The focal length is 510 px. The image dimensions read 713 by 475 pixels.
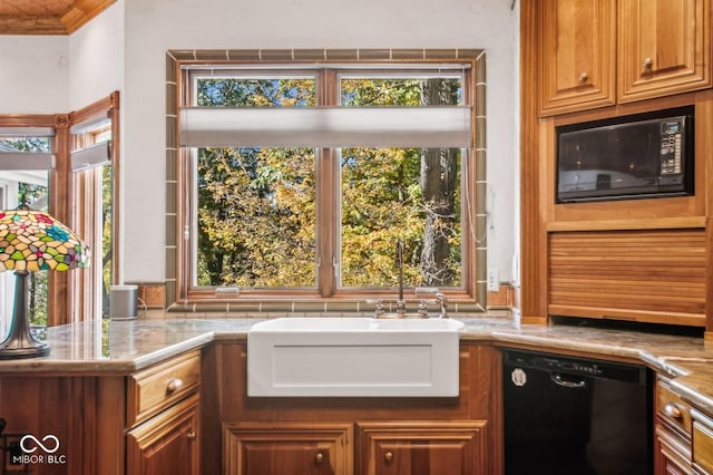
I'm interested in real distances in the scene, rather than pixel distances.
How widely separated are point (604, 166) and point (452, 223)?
83 cm

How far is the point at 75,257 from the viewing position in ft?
4.97

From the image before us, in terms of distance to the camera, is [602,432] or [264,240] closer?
[602,432]

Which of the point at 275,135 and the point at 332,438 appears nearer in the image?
the point at 332,438

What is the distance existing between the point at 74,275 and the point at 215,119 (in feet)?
4.34

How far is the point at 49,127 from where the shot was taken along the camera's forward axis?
302 cm

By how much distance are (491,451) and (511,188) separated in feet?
4.07

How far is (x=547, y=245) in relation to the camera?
2.21 metres

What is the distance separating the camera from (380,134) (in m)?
2.57

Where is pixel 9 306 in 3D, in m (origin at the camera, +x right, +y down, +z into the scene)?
(-2.56, 0.51, 3.75)

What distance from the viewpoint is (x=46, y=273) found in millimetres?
3061

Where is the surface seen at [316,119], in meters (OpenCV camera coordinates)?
(-0.20, -0.60, 2.58)

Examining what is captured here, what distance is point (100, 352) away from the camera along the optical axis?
1577 millimetres

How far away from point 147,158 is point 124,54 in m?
0.56

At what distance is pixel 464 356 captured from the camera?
2029 mm

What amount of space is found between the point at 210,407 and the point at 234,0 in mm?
1982

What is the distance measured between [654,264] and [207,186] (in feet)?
6.91

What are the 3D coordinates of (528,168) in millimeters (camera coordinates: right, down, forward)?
(771, -307, 2271)

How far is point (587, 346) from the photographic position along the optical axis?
1.75m

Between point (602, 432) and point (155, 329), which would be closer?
point (602, 432)

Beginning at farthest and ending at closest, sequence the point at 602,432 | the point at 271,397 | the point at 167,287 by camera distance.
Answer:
the point at 167,287 > the point at 271,397 > the point at 602,432

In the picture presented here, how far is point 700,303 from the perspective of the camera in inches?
72.2

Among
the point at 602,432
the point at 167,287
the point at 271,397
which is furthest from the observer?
the point at 167,287
